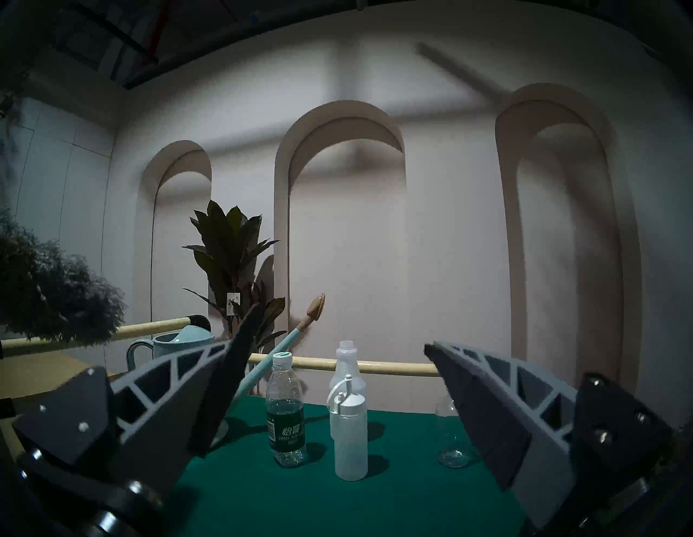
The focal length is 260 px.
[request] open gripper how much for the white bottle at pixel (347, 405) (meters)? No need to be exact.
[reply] approximately 0.05 meters
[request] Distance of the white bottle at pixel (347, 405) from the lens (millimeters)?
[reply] approximately 373 millimeters
